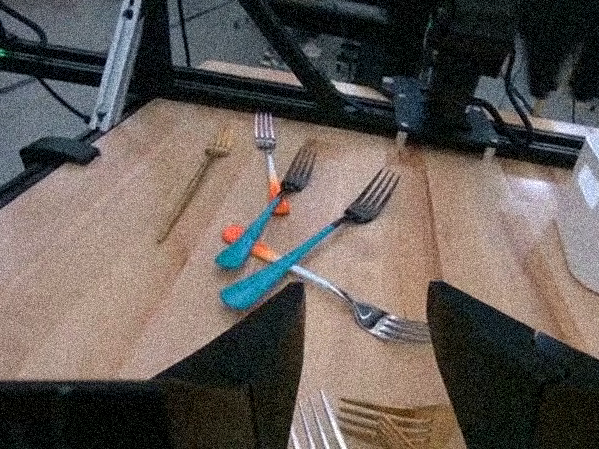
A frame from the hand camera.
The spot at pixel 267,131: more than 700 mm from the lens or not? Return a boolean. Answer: False
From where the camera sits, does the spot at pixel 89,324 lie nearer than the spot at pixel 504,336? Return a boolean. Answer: False
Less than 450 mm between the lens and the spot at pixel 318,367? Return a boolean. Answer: True
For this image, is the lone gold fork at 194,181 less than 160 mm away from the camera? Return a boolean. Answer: False
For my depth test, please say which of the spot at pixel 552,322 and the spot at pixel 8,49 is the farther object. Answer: spot at pixel 8,49
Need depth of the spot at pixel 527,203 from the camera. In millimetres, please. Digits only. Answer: 393
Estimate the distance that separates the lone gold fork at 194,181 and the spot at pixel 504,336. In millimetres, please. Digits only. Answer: 325
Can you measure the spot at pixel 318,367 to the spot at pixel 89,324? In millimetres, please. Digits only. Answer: 131
